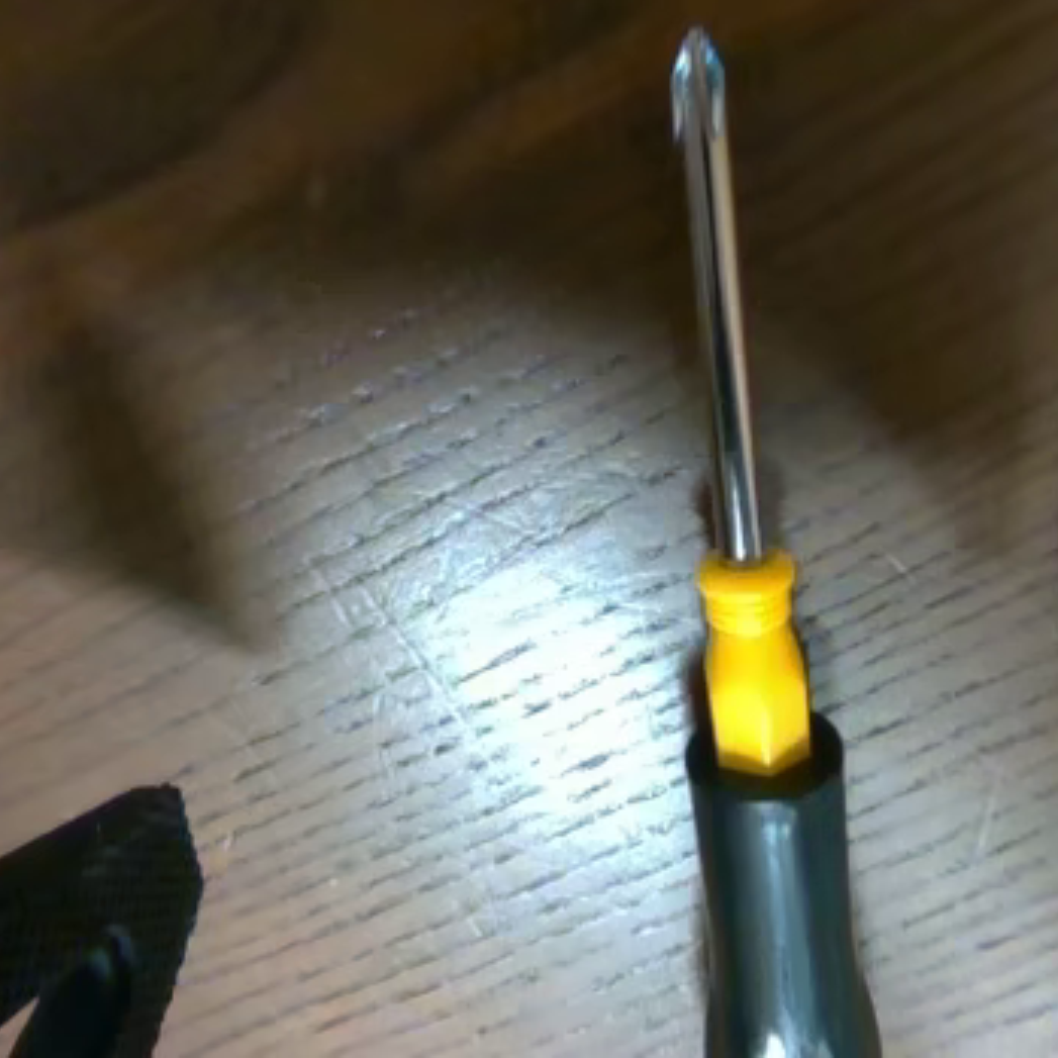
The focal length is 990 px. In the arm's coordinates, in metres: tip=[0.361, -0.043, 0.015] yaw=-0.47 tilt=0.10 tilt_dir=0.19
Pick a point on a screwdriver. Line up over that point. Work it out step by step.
Screwdriver: pixel (789, 1007)
Where the gripper would land: (637, 711)
Error right in the image ≈ 0.017 m
Error up in the image ≈ -0.029 m
Image right, in the arm's axes = (cos(yaw), sin(yaw)) = (cos(-0.47), sin(-0.47)) = (0.892, -0.453)
Image up, in the arm's axes = (-sin(yaw), cos(yaw)) = (0.453, 0.892)
Move = error right × image right + error up × image up = 0.017 × (0.892, -0.453) + (-0.029) × (0.453, 0.892) = (0.002, -0.034) m
Goal = tip + move = (0.361, -0.043) + (0.002, -0.034) = (0.363, -0.077) m
Length of the move = √(0.002² + (-0.034)²) = 0.034 m
Lined up already (within 0.02 m)? 0.034 ≥ 0.02, so no
